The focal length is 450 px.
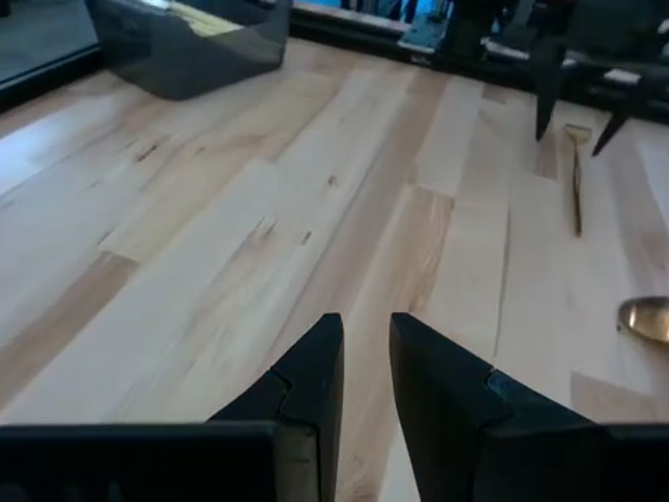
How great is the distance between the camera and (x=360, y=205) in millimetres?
358

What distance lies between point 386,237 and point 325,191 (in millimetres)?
69

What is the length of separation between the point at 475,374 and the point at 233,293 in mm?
218

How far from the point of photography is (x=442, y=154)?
436mm

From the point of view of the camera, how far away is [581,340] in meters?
0.28

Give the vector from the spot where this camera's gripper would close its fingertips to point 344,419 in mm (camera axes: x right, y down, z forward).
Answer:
(-3, 63, 113)

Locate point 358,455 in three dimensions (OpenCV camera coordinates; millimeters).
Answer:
(11, 96, 210)

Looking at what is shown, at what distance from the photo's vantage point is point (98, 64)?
484mm

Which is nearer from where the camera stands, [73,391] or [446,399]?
[446,399]

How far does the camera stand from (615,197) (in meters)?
0.42

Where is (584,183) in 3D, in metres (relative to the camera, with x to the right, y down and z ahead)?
(0.234, -0.063, 0.427)

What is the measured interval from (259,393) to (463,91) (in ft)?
1.86

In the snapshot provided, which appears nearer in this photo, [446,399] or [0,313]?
[446,399]

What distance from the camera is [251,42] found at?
490mm

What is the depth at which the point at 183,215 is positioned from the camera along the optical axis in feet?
1.06

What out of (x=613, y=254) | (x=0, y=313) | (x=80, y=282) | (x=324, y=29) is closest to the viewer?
(x=0, y=313)

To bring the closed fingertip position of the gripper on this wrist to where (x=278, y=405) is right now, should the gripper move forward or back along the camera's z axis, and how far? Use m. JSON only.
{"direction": "back", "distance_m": 0.047}

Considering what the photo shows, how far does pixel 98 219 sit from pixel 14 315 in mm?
89

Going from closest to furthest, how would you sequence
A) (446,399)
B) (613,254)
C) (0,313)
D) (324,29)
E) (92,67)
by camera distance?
(446,399) → (0,313) → (613,254) → (92,67) → (324,29)

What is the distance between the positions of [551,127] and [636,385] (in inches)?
13.45

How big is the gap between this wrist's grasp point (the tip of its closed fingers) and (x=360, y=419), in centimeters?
13.1

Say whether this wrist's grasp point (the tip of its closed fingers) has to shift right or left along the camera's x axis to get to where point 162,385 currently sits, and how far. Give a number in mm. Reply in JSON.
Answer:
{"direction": "left", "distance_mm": 94}

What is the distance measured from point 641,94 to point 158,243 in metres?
0.41

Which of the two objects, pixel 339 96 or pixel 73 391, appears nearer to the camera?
pixel 73 391

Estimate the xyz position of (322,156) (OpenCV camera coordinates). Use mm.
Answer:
(-11, -84, 406)

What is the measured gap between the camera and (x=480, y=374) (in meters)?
0.07

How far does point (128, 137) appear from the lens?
0.39m
